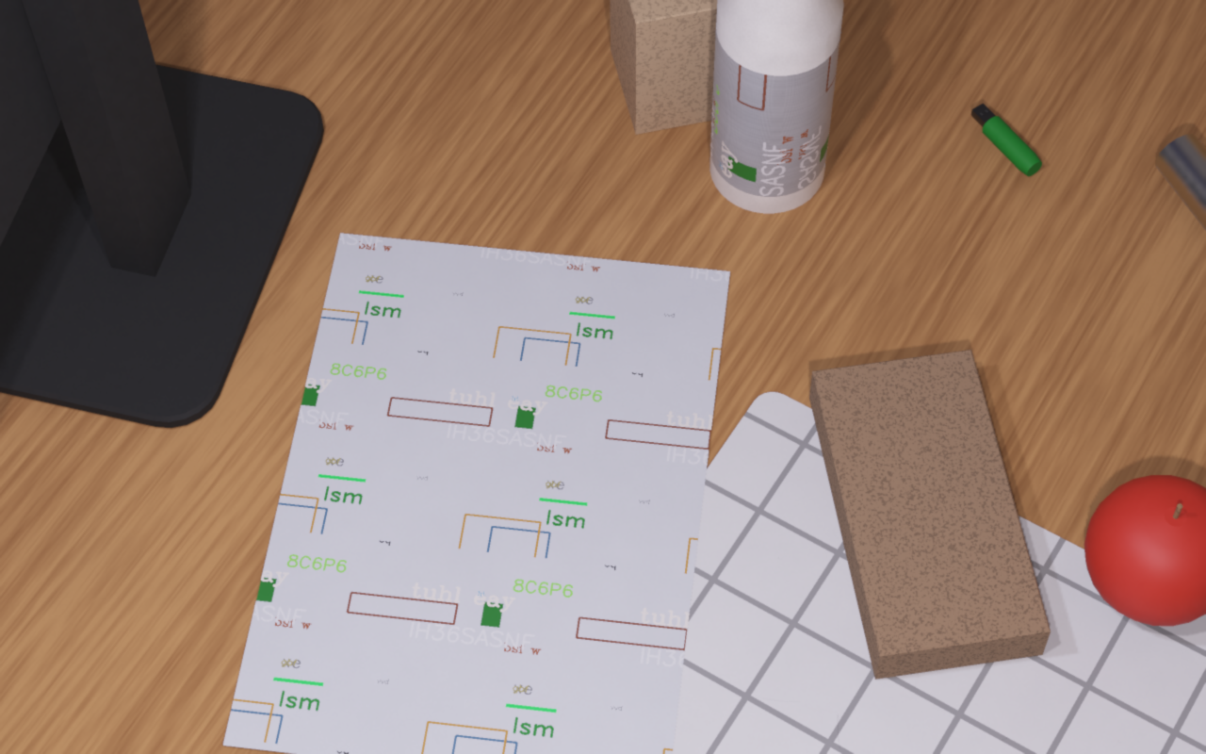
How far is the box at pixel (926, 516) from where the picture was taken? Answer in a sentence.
Looking through the camera, the box at pixel (926, 516) is about 1123 mm away.
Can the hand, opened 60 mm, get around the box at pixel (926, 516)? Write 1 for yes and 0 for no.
0
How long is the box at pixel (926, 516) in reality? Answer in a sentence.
Tip to tip, the box at pixel (926, 516) measures about 162 mm.
